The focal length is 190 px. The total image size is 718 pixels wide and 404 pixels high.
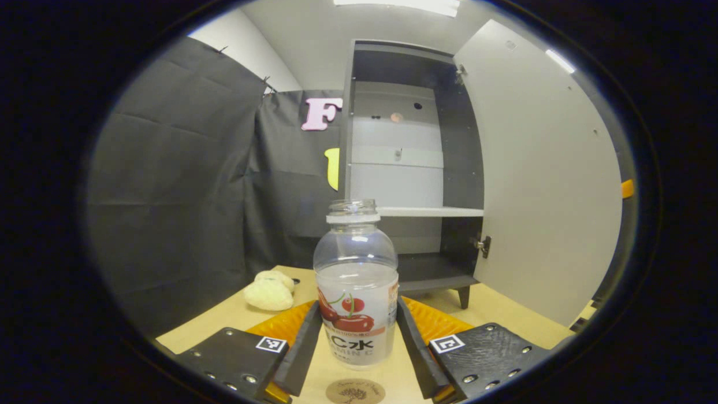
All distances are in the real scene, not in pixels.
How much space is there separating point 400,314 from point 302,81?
373.6 centimetres

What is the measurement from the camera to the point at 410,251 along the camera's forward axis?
0.654m

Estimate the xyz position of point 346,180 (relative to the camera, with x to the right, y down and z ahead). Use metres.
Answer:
(-0.027, -0.054, 0.410)

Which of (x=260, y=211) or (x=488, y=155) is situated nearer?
(x=488, y=155)

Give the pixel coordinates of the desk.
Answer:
(501, 308)

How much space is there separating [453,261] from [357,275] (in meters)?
0.563

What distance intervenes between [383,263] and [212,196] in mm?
1001

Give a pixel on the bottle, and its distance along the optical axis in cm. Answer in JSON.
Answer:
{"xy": [356, 282], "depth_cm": 9.9}

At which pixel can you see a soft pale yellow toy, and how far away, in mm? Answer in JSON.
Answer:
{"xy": [270, 291], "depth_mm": 405}

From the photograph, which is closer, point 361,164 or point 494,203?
point 494,203

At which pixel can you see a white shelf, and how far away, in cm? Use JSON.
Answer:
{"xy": [428, 211], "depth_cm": 37.8}

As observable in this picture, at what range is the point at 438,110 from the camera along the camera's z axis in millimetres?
677

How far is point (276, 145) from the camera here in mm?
1083

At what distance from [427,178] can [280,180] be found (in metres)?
0.800

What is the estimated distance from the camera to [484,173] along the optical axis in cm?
40.0

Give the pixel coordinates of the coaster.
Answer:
[356,392]

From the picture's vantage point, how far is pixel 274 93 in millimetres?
1152

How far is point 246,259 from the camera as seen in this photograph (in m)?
0.940

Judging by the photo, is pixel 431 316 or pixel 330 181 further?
pixel 330 181

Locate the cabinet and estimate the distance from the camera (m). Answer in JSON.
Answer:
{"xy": [413, 162], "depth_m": 0.690}

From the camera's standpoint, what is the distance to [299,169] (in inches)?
42.73

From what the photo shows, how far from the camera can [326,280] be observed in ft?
0.341

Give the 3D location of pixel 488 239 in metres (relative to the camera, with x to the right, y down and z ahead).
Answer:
(0.314, 0.101, 0.357)
